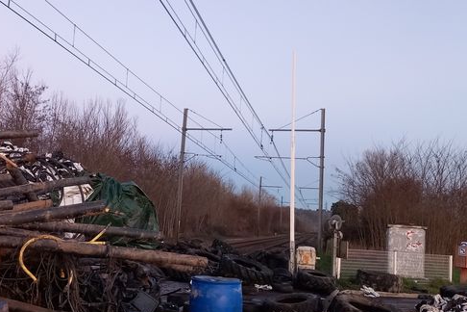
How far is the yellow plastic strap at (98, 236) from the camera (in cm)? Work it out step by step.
Edges: (89, 243), (109, 225)
Physical size ~ 25.9 cm
Size in pixels = sqrt((109 - 89)**2 + (243 - 225)**2) = 27 px
Focal length ~ 630 px
Distance = focal length * physical size / size in pixels = 630 * 25.9 / 27 = 604.3 cm
